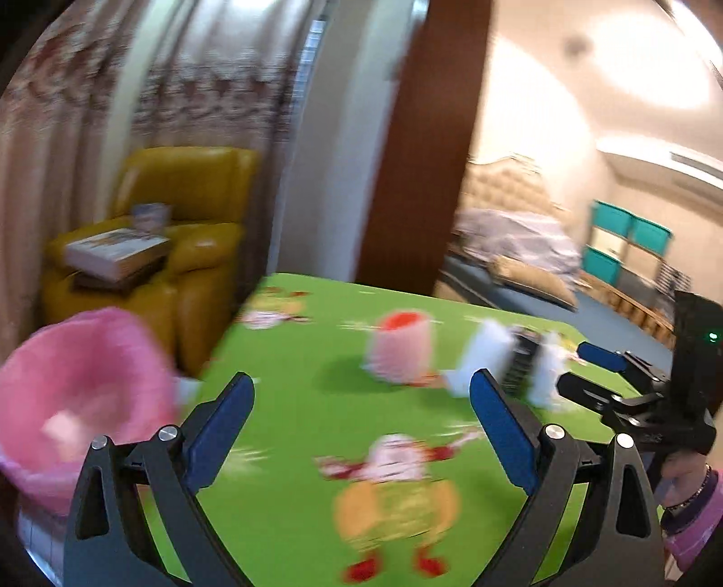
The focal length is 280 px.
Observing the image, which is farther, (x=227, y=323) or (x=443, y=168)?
(x=227, y=323)

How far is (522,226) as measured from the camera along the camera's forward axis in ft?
5.674

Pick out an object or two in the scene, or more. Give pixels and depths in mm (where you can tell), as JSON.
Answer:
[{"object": "bed", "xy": [519, 244], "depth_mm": 1719}, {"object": "pink-lined trash bin", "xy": [77, 389]}, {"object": "yellow armchair", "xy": [180, 226], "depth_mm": 1110}, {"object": "dark box", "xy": [519, 361], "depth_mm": 309}, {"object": "green table", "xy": [289, 519], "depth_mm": 151}, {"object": "pink foam net", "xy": [400, 352]}]

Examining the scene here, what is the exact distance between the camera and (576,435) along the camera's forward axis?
0.856 ft

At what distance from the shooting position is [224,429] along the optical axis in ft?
0.263

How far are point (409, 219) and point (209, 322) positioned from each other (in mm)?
745

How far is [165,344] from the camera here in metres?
0.728

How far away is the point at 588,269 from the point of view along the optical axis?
2709 mm

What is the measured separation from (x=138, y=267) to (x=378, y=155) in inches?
35.54

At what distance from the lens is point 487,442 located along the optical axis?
0.253m

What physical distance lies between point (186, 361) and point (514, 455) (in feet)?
3.291

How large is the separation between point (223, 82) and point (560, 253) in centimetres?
267.6

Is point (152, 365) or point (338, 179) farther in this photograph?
point (338, 179)

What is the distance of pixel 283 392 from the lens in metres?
0.274

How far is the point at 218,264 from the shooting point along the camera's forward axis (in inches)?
34.28

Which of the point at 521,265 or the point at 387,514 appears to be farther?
the point at 521,265

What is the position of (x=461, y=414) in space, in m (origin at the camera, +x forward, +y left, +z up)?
(0.290, -0.111, -0.135)

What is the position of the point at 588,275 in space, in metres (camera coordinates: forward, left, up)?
(2.671, -2.809, 0.291)
